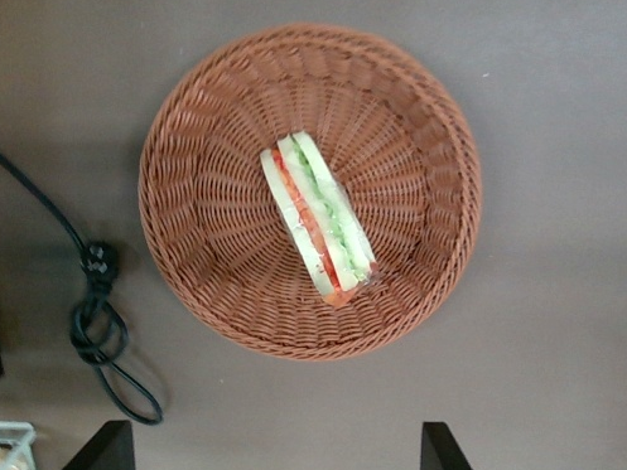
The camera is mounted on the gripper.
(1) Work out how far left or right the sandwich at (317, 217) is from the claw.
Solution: 0.5 in to the right.
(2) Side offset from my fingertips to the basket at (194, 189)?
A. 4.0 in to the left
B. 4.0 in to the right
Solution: A
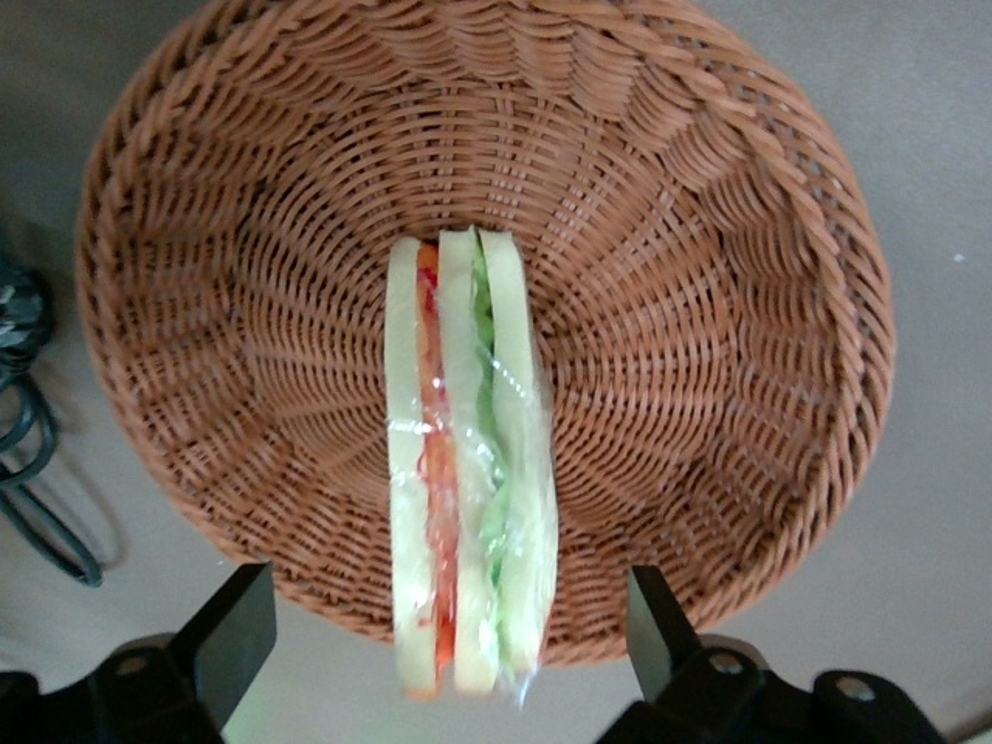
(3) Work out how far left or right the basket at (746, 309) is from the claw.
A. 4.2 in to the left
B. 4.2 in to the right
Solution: B
